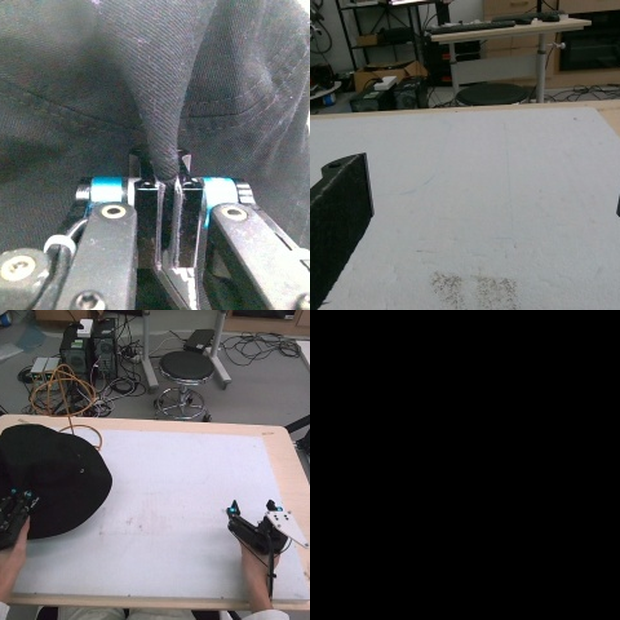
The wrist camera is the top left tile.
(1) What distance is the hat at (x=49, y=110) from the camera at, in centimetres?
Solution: 11.1 cm
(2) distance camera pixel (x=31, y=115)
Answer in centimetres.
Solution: 10.9 cm
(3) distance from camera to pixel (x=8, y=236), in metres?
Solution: 0.117 m
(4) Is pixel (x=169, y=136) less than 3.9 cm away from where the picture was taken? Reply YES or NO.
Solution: NO
